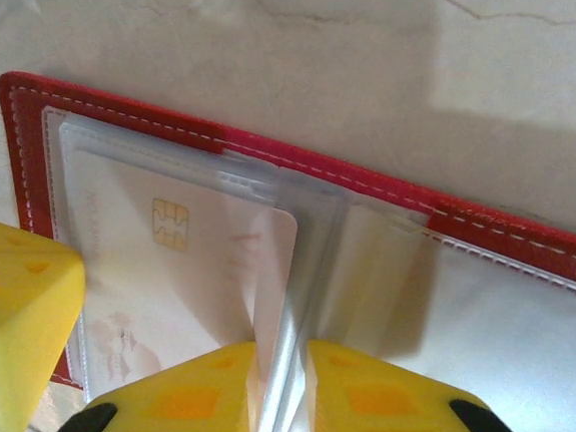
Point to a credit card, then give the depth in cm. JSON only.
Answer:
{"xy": [277, 271], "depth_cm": 8.3}

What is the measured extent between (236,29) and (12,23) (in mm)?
59

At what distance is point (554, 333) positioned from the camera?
0.072 m

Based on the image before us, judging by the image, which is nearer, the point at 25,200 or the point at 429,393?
the point at 429,393

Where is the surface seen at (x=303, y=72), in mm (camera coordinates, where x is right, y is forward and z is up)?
(3, 71, 26)

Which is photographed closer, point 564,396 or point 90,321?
point 564,396

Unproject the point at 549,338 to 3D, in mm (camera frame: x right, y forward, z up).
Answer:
(47, 73, -22)

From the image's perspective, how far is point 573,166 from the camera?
63 mm

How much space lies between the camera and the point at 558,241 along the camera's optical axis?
0.218 ft

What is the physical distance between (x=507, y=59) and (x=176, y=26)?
59 mm

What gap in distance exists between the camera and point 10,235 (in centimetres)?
8.9

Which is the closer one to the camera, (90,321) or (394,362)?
(394,362)

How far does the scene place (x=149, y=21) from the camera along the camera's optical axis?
0.077 metres

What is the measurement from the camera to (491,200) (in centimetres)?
6.9

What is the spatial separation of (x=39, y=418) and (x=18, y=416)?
0.132m

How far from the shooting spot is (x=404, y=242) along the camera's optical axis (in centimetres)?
7.4

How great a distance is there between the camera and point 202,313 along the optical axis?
0.307ft
